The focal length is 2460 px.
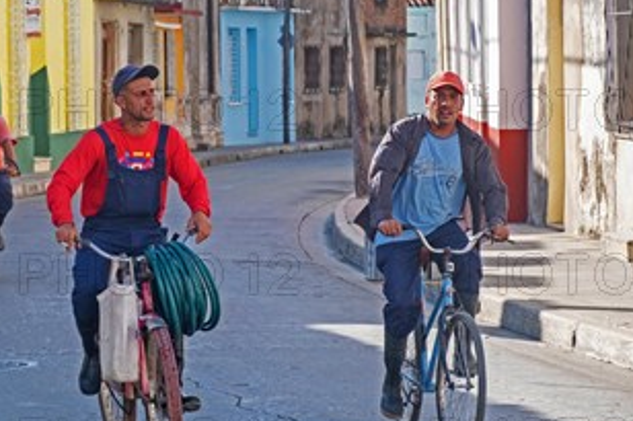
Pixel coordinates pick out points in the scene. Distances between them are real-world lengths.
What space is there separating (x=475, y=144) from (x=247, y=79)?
56750 mm

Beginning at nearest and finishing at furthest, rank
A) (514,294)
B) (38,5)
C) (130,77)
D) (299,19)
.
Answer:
(130,77)
(514,294)
(38,5)
(299,19)

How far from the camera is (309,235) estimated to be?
88.4ft

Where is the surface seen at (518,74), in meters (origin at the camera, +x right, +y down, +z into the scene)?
(2.12, -1.42, 25.85)

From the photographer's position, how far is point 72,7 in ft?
158

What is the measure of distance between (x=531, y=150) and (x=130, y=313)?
50.8ft

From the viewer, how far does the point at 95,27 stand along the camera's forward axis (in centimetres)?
5061

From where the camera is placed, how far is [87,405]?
1211 centimetres

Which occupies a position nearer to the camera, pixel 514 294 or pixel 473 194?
pixel 473 194

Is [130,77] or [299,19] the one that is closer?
[130,77]

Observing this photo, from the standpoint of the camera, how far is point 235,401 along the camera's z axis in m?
12.2

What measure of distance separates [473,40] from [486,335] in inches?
533

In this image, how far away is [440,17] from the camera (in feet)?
109

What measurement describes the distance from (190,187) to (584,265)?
912cm

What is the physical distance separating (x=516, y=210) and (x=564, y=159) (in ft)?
4.89

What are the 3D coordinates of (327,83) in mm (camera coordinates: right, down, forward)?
(328, -3693, 71325)

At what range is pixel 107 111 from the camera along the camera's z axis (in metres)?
51.1

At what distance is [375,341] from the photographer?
49.6 feet

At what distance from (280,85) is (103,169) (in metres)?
58.6

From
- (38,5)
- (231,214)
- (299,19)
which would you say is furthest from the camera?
(299,19)

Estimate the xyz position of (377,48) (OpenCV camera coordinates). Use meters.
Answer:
(1.84, -4.92, 74.55)

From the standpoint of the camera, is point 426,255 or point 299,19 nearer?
point 426,255

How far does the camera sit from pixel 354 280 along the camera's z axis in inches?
804
